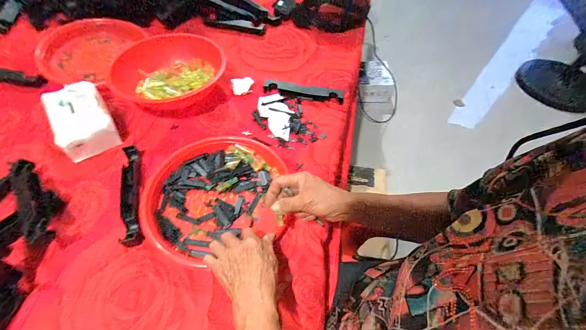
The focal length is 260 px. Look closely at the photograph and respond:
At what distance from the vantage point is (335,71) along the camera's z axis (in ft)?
2.35

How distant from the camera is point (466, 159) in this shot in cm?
170.1

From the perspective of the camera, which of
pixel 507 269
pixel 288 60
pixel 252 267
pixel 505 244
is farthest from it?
pixel 288 60

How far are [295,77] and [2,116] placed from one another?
673mm

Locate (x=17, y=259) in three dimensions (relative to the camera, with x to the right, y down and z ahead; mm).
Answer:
(-402, 137, 387)

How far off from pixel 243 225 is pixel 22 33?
1.00 m

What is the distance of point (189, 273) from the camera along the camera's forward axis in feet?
1.32

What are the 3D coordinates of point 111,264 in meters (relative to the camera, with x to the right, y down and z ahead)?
(-0.284, 0.154, 0.412)

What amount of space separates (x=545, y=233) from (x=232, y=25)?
2.804 ft

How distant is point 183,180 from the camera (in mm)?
493

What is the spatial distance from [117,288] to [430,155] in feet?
5.78

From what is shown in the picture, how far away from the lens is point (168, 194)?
1.555ft

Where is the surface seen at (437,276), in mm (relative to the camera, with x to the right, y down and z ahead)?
(134, 103, 244)

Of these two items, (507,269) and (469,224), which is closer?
(507,269)

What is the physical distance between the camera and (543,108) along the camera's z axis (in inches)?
56.80

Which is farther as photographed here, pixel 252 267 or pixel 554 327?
pixel 252 267

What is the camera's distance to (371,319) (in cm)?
32.0

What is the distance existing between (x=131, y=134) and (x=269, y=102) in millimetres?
311

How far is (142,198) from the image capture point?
0.46m

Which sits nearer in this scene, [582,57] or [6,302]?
[6,302]

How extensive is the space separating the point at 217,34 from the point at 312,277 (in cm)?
77.2

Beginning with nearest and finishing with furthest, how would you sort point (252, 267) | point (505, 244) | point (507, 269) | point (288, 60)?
point (507, 269) < point (505, 244) < point (252, 267) < point (288, 60)

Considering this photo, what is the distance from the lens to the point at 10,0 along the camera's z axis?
0.78 m
